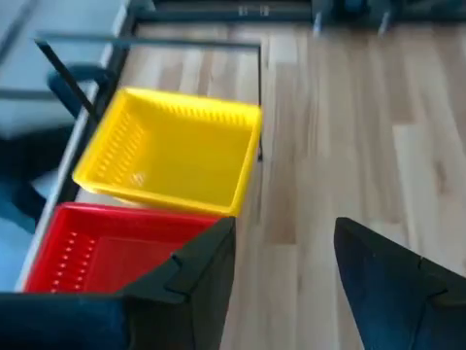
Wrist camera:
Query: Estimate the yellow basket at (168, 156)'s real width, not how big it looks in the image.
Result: 158 mm
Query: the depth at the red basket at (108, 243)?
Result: 337 mm
